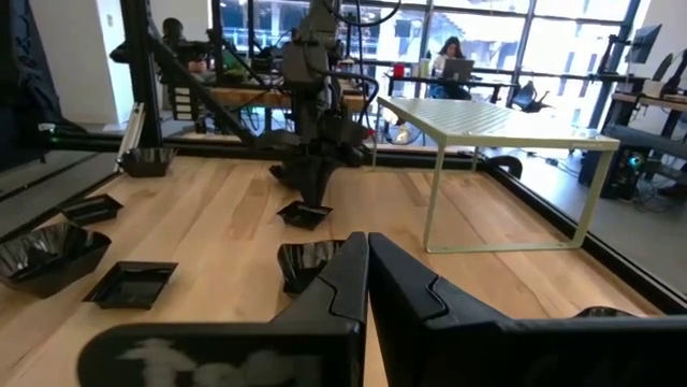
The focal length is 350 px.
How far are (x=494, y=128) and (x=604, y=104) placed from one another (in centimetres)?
450.8

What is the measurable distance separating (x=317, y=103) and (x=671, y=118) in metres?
4.294

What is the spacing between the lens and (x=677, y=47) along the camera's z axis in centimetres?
319.1

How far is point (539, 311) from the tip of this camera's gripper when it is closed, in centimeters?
32.5

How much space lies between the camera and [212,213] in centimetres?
50.7

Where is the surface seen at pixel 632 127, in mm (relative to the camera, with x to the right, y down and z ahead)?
(3031, -665, 3584)

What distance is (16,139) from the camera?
2.333ft

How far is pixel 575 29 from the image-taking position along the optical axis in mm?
3810

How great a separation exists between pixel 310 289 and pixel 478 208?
0.566 metres

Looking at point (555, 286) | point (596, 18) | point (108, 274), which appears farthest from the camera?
point (596, 18)

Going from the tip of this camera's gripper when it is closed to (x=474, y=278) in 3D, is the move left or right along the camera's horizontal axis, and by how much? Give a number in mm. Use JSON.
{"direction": "right", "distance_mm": 142}

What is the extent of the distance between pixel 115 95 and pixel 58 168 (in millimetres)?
1084

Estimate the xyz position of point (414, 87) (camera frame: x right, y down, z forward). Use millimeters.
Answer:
(862, -1219, 4092)

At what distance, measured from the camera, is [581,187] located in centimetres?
330.0

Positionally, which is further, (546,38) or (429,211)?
(546,38)

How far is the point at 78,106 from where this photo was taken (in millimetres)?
3583

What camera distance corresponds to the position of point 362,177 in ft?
2.242

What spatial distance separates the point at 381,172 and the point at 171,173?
40.6 centimetres

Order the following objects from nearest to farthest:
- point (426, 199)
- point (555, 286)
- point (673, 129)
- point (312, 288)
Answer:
point (312, 288) < point (555, 286) < point (426, 199) < point (673, 129)

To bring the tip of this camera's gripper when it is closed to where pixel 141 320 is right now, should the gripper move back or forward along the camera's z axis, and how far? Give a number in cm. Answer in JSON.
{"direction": "forward", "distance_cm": 19.7}

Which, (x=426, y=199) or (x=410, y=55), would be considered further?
(x=410, y=55)

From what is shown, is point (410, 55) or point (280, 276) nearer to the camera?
point (280, 276)

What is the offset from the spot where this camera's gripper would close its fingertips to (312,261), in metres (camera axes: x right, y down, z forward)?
(-0.041, 0.056, 0.261)

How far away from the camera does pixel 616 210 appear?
290.2 centimetres

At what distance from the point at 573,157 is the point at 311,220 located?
4.329m

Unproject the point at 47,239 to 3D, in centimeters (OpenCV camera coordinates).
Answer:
(-31.8, 5.2, 37.3)

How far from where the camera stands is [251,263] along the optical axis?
397mm
